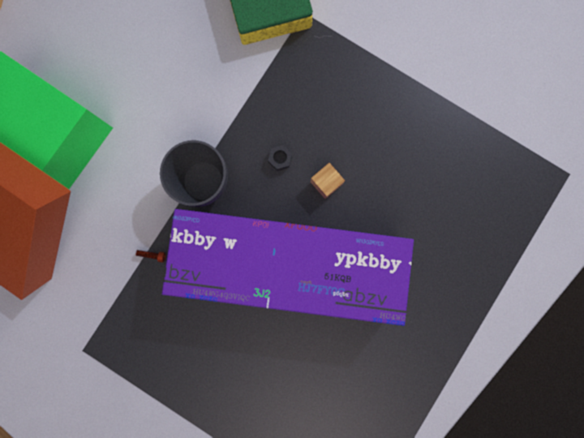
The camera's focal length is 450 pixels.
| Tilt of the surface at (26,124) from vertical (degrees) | 90° |
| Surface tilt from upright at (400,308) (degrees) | 90° |
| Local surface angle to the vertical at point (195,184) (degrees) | 90° |
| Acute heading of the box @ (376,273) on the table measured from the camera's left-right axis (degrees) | 7° |
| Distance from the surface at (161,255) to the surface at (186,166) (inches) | 3 in |
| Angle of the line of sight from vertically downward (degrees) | 4° |
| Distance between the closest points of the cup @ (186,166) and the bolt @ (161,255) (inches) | 2 in |
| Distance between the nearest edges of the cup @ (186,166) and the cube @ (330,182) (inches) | 3 in |
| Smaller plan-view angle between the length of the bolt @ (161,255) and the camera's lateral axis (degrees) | 10° |
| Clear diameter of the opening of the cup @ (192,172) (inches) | 2 in |
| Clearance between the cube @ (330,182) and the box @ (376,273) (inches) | 1 in |
